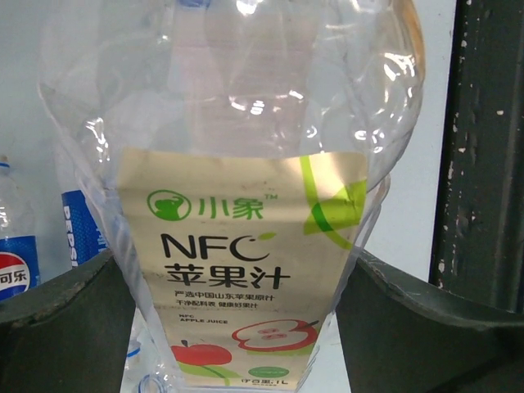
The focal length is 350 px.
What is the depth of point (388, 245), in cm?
29.4
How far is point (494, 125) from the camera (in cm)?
27.1
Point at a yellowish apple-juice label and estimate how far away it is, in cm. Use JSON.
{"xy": [245, 223], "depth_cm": 8.2}
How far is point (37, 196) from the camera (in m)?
0.374
